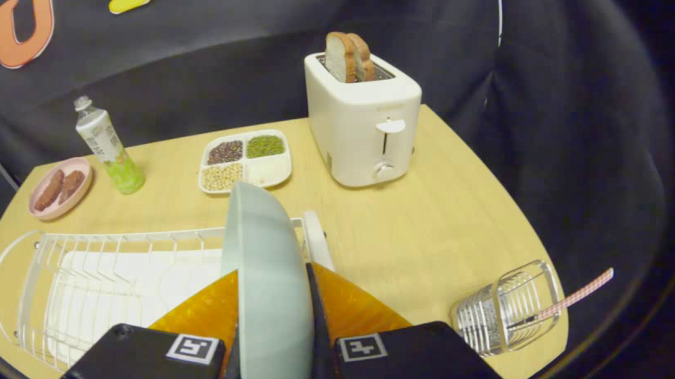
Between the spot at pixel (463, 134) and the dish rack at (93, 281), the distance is 1100 millimeters.
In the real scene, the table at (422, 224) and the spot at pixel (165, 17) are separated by 674 millimeters, point to point.
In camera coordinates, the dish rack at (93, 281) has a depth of 238 millimeters.
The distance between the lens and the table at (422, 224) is 364 millimeters.
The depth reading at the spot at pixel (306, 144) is 511 millimeters.
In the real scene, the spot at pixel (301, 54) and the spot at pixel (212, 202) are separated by 428 millimeters, point to point.
